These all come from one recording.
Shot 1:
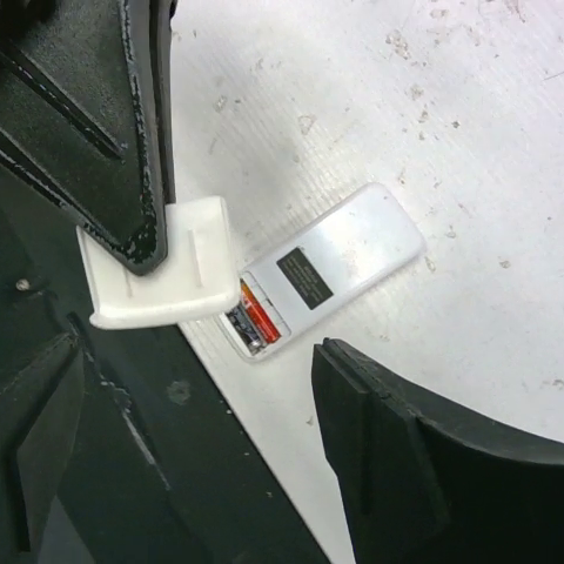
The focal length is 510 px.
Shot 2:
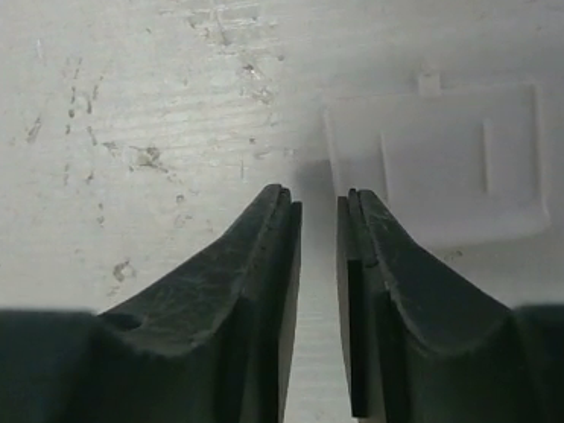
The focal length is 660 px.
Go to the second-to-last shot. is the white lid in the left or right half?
left

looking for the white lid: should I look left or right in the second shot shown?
right

